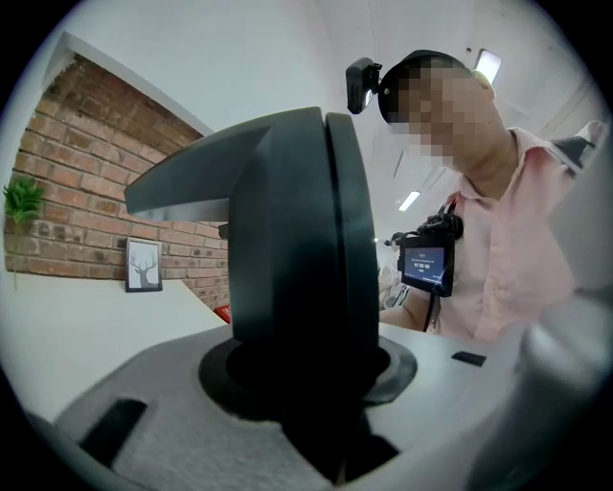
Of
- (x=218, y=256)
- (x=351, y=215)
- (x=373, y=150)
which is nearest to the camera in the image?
(x=351, y=215)

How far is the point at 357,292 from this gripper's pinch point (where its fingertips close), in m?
0.064

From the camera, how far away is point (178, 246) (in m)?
0.550

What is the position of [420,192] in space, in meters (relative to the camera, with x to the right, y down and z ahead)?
(2.349, -1.046, 2.444)

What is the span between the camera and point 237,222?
0.227 ft

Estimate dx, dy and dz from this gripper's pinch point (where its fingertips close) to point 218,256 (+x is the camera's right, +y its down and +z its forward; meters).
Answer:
(-0.538, 0.029, 0.678)

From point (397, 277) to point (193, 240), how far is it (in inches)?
57.24

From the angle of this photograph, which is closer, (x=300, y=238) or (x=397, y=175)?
(x=300, y=238)

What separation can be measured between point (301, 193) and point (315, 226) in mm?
17

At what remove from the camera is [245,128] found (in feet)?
0.241

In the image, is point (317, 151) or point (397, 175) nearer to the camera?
point (317, 151)

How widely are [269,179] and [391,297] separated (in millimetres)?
1368

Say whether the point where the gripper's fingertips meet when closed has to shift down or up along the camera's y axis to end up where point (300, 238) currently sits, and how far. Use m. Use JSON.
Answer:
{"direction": "up", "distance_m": 0.055}

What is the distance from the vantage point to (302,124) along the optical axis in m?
0.067

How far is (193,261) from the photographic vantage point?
2.097 ft

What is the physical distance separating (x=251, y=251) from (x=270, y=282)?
0.017 metres

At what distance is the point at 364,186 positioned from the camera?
63 mm

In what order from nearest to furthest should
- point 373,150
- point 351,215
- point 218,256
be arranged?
point 351,215 → point 218,256 → point 373,150

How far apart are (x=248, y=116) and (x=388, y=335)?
0.848m

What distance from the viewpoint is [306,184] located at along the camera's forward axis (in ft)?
0.211

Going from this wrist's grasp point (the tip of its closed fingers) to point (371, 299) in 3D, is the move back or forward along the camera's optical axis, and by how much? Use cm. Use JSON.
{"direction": "back", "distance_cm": 5.4}

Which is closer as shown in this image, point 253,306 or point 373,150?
point 253,306

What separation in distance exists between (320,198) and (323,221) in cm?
1.1

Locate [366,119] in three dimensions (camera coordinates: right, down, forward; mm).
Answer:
(847, -1769, 1609)

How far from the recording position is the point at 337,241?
0.061 meters

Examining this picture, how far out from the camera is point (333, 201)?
0.063 m

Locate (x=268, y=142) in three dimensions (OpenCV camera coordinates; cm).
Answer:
(-2.1, -5.6, 6.9)
